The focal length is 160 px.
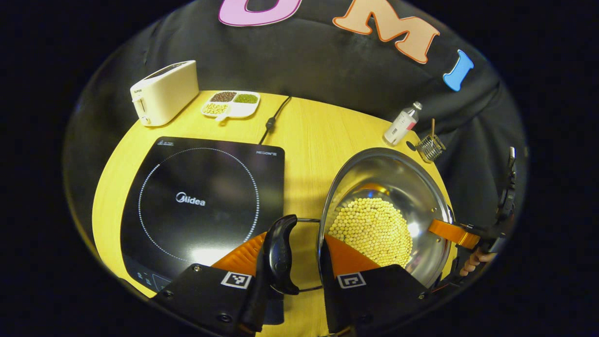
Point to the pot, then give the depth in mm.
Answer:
(389, 209), 216 mm

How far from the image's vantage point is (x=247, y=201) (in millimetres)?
192

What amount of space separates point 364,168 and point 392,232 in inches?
5.07

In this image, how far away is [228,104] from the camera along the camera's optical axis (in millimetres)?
360

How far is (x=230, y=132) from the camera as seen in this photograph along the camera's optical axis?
320mm

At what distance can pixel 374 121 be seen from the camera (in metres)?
0.507

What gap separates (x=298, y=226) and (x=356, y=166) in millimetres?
138

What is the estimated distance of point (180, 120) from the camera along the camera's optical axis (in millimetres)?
305

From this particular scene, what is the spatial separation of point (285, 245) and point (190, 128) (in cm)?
36.3

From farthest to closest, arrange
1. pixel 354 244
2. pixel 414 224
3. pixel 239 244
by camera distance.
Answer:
1. pixel 414 224
2. pixel 354 244
3. pixel 239 244

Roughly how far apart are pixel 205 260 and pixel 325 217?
0.153m

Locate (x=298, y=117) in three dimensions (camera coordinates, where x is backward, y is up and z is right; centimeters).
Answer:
(-40.7, 15.8, -0.2)

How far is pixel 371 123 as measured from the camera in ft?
1.614

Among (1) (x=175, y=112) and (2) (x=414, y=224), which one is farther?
(1) (x=175, y=112)

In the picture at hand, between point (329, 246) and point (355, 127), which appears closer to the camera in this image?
point (329, 246)

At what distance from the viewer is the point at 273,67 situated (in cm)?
37.2

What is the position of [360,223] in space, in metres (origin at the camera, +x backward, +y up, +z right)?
(-0.195, -0.088, 0.086)

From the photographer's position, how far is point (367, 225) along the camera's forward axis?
195mm
